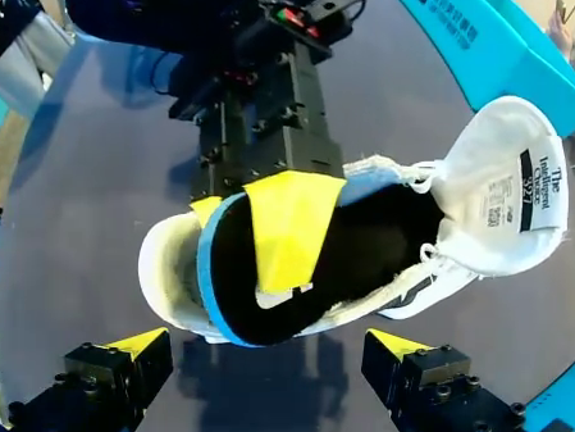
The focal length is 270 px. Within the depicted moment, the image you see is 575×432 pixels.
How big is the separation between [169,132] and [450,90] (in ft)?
1.21

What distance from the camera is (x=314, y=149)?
7.9 centimetres

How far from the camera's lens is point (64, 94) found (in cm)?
26.1

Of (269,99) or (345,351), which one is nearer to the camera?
(269,99)

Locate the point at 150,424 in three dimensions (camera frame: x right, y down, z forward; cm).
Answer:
(-11.4, 17.7, 15.6)

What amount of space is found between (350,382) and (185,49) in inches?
9.82

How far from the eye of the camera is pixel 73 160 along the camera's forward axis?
0.747 feet

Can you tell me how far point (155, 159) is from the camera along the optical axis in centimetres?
23.4

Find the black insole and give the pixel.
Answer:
(365, 241)

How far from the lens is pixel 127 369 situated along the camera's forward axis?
0.06 m

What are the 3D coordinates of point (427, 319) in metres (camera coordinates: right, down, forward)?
(0.127, 0.090, 0.206)

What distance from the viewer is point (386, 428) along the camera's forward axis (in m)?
0.17

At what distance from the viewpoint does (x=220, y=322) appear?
0.08 m

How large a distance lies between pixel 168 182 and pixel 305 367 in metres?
0.20

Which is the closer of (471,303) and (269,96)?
(269,96)

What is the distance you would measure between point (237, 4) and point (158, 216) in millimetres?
186

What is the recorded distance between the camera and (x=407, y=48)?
0.33 meters

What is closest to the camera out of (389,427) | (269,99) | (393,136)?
(269,99)
